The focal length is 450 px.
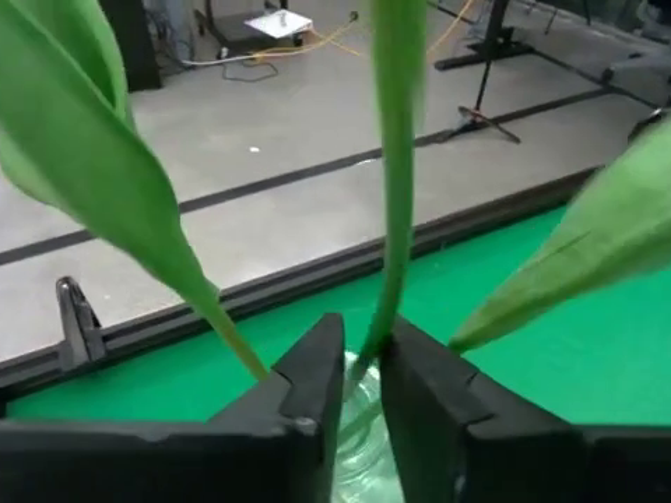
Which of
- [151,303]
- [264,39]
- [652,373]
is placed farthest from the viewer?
[264,39]

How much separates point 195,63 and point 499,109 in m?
1.81

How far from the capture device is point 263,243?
1.62m

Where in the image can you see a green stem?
(392, 168)

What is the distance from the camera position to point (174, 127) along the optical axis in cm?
221.1

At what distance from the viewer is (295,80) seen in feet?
8.64

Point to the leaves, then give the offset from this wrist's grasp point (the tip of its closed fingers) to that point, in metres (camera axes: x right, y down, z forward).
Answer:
(92, 127), offset (-0.043, -0.039, -0.042)

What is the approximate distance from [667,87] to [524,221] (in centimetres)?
299.0

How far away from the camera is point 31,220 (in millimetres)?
1676

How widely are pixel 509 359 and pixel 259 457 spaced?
12.22 inches

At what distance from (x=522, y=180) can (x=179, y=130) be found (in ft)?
5.29

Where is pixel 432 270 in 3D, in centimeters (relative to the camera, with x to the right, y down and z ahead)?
(7.9, 1.5, 37.2)

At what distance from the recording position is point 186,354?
30.4cm

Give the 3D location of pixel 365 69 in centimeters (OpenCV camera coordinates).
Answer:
(18.0, -111.3, 277.5)

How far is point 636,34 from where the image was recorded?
10.195 ft

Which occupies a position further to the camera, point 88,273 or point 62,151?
point 88,273

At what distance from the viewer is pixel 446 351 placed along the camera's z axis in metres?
0.08

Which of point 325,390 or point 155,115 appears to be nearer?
point 325,390

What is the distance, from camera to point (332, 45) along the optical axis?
3046 millimetres
